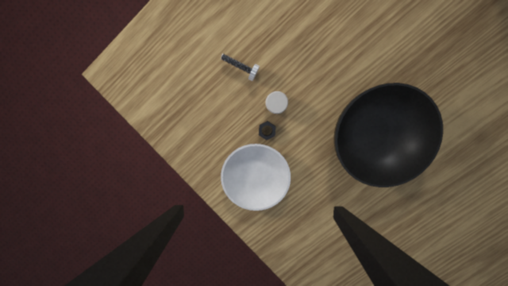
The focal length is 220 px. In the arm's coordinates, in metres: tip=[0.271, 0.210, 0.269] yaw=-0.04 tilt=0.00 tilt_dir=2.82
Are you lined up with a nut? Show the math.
Nut: at (271, 134)
Going straight down, the gripper lands at: (259, 139)
Gap right in the picture: about 0.019 m
Gap up in the picture: about 0.010 m
Picture right, in the arm's axes = (cos(yaw), sin(yaw)) = (cos(-0.04), sin(-0.04)) = (0.999, -0.040)
Picture up, in the arm's axes = (-sin(yaw), cos(yaw)) = (0.040, 0.999)
Move = gap right * picture right + gap up * picture up = 0.019 * (0.999, -0.040) + 0.010 * (0.040, 0.999) = (0.019, 0.009) m
Target = tip + move = (0.271, 0.210) + (0.019, 0.009) = (0.290, 0.219) m
Length of the move = sqrt(0.019^2 + 0.009^2) = 0.021 m
Lined up (within 0.02 m)? 0.021 >= 0.02, so no
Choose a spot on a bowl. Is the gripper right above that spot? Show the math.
Bowl: at (255, 177)
Going straight down, the gripper lands at: (259, 139)
Gap right in the picture: about -0.004 m
Gap up in the picture: about -0.063 m
Picture right, in the arm's axes = (cos(yaw), sin(yaw)) = (cos(-0.04), sin(-0.04)) = (0.999, -0.040)
Picture up, in the arm's axes = (-sin(yaw), cos(yaw)) = (0.040, 0.999)
Move = gap right * picture right + gap up * picture up = -0.004 * (0.999, -0.040) + (-0.063) * (0.040, 0.999) = (-0.007, -0.063) m
Target = tip + move = (0.271, 0.210) + (-0.007, -0.063) = (0.264, 0.147) m
Length of the move = sqrt((-0.007)^2 + (-0.063)^2) = 0.063 m
Lined up (within 0.02 m)? 0.063 >= 0.02, so no
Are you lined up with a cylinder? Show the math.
Cylinder: at (276, 102)
Going straight down, the gripper lands at: (259, 139)
Gap right in the picture: about 0.026 m
Gap up in the picture: about 0.058 m
Picture right, in the arm's axes = (cos(yaw), sin(yaw)) = (cos(-0.04), sin(-0.04)) = (0.999, -0.040)
Picture up, in the arm's axes = (-sin(yaw), cos(yaw)) = (0.040, 0.999)
Move = gap right * picture right + gap up * picture up = 0.026 * (0.999, -0.040) + 0.058 * (0.040, 0.999) = (0.028, 0.057) m
Target = tip + move = (0.271, 0.210) + (0.028, 0.057) = (0.299, 0.267) m
Length of the move = sqrt(0.028^2 + 0.057^2) = 0.064 m
Lined up (within 0.02 m)? 0.064 >= 0.02, so no
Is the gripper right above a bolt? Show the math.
Bolt: at (241, 66)
Going straight down, the gripper lands at: (259, 139)
Gap right in the picture: about -0.025 m
Gap up in the picture: about 0.110 m
Picture right, in the arm's axes = (cos(yaw), sin(yaw)) = (cos(-0.04), sin(-0.04)) = (0.999, -0.040)
Picture up, in the arm's axes = (-sin(yaw), cos(yaw)) = (0.040, 0.999)
Move = gap right * picture right + gap up * picture up = -0.025 * (0.999, -0.040) + 0.110 * (0.040, 0.999) = (-0.021, 0.111) m
Target = tip + move = (0.271, 0.210) + (-0.021, 0.111) = (0.250, 0.321) m
Length of the move = sqrt((-0.021)^2 + 0.111^2) = 0.113 m
Lined up (within 0.02 m)? 0.113 >= 0.02, so no
